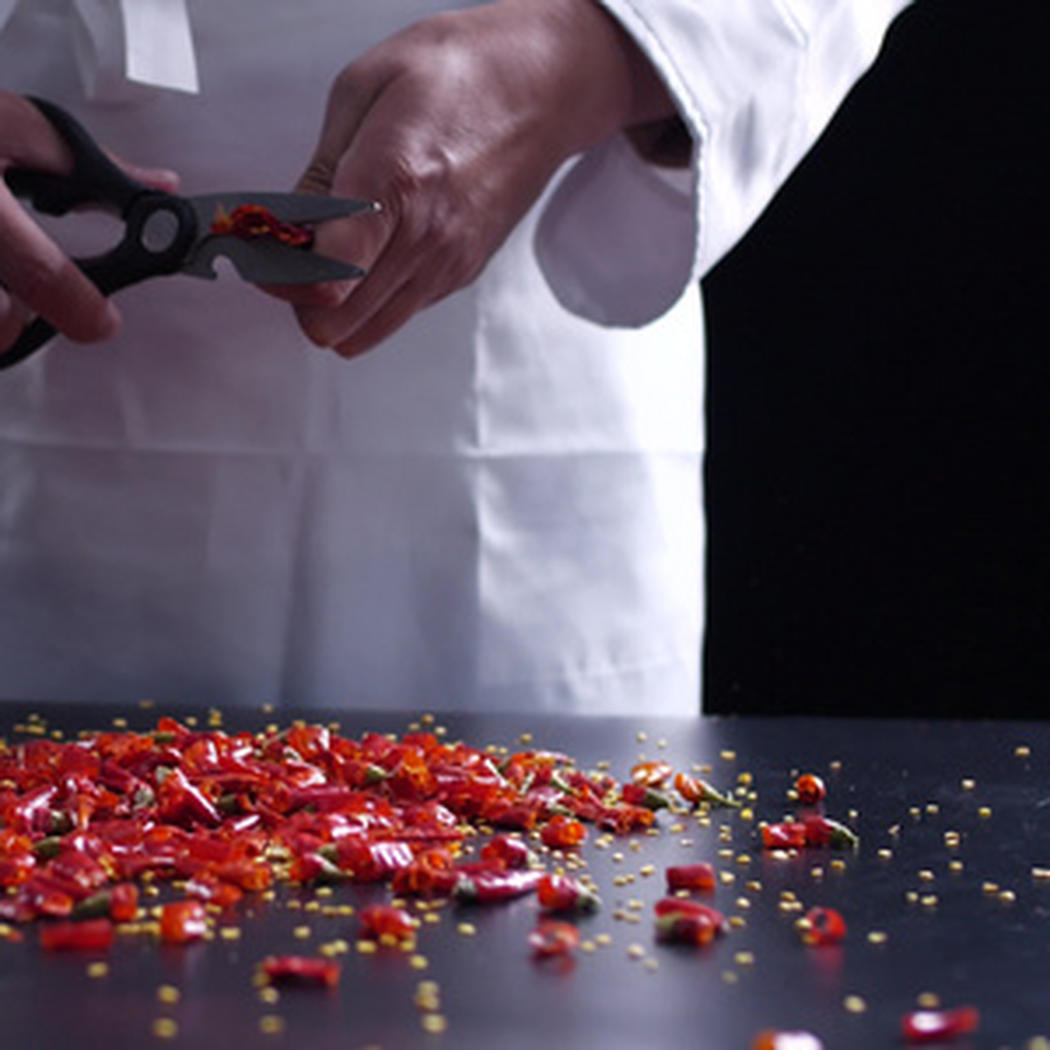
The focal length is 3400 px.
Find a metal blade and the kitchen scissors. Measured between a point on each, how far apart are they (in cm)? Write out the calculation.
Metal blade: pixel (281, 204), depth ≈ 143.8 cm
Kitchen scissors: pixel (166, 229), depth ≈ 149.8 cm
Gap in the image plane ≈ 5.0 cm
Depth gap = 149.8 - 143.8 = 6.0 cm
Total distance = √(gap in the image plane² + depth gap²) = √(5.0² + 6.0²) = 7.8 cm
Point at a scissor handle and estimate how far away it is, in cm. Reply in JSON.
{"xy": [117, 190], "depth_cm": 148.8}
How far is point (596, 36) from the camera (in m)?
1.54
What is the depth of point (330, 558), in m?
1.69
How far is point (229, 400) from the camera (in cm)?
167.3
